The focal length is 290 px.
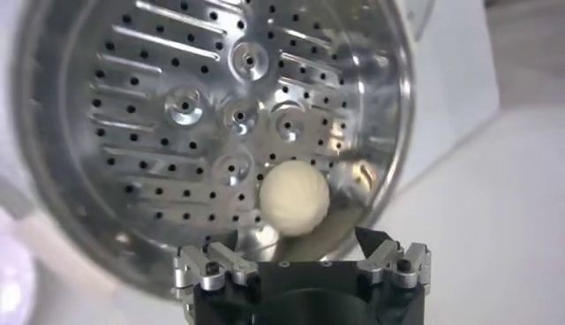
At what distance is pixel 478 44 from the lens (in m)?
0.586

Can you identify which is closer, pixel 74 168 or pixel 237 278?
pixel 237 278

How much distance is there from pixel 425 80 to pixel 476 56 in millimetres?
143

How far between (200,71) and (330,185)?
0.585ft

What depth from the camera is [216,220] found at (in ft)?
0.962

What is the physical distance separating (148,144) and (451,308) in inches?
16.33

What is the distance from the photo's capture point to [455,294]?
15.35 inches

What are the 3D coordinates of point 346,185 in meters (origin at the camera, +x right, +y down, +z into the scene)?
(0.067, 0.019, 0.316)

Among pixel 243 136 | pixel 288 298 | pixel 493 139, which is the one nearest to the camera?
pixel 288 298

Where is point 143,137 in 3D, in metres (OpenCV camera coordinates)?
(-0.122, -0.026, 0.250)

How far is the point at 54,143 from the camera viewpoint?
8.12 inches

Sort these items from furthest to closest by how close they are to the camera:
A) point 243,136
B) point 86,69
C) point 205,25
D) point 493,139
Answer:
point 493,139, point 243,136, point 205,25, point 86,69

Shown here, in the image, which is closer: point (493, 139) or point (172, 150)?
point (172, 150)

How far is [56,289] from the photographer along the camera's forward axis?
1.240 feet

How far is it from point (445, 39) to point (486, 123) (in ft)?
0.753

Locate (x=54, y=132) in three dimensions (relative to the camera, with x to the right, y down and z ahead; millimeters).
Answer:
(-166, -25, 207)

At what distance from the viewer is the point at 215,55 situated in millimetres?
259

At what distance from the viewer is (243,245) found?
31.0 cm

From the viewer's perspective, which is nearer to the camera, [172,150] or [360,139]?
[172,150]

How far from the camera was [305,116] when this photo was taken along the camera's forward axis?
1.003 ft

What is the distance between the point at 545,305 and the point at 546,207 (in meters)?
0.162

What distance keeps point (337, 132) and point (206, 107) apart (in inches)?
5.63

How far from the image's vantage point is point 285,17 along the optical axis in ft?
0.910
